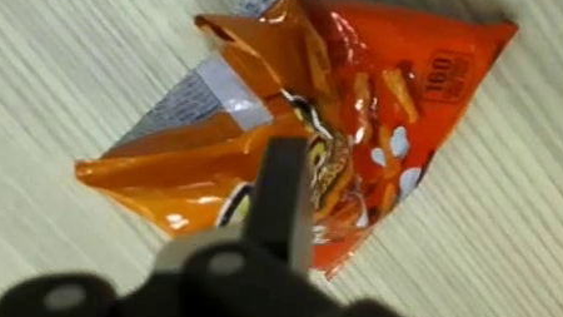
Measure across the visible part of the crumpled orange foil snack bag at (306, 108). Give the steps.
True span ≈ 7.6 cm
Opposite edges: (211, 47), (419, 182)
Span in pixels = √((419 - 211)² + (182 - 47)²) = 248 px
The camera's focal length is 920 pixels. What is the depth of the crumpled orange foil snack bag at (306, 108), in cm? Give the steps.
Depth = focal length · true span / span in pixels = 920 · 7.6 / 248 = 28.2 cm
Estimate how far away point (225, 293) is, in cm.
11.0
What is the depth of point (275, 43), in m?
0.252
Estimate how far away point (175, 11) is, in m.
0.305
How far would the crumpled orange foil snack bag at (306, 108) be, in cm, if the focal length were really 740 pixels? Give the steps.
Depth = focal length · true span / span in pixels = 740 · 7.6 / 248 = 22.7 cm
